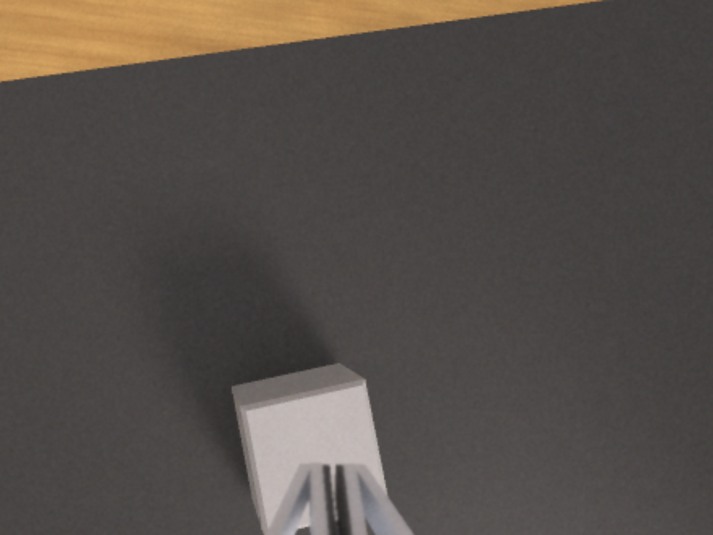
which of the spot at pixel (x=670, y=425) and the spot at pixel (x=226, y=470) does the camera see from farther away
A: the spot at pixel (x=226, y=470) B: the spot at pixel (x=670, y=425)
B
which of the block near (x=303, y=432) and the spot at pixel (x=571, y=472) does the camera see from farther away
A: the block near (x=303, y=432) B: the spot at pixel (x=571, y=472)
B
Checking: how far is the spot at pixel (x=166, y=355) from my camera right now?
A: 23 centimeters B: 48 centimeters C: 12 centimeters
A
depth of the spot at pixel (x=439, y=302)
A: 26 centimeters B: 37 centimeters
A
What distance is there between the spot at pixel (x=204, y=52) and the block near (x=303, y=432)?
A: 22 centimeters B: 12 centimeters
B
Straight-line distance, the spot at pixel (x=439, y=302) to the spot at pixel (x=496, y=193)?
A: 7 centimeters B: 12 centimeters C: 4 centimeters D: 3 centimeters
C
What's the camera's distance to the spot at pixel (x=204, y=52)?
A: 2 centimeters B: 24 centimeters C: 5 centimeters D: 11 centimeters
B
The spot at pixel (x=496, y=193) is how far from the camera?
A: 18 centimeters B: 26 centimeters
B
